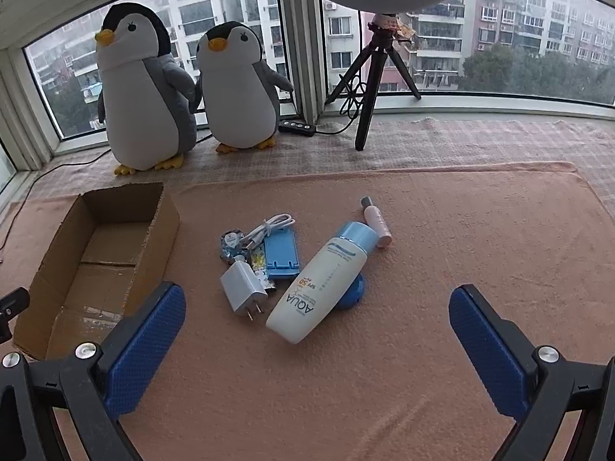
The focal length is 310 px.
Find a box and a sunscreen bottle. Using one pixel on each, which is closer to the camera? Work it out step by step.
Box: pixel (106, 255), depth ≈ 36.4 cm
Sunscreen bottle: pixel (329, 273), depth ≈ 28.7 cm
Depths: 28.7 < 36.4
Closer to the camera: sunscreen bottle
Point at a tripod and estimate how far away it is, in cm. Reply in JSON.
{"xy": [380, 48], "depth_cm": 44.1}
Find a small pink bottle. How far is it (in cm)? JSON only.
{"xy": [380, 225], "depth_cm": 35.5}
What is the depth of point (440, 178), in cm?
43.4
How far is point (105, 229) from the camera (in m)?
0.40
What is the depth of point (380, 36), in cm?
42.8
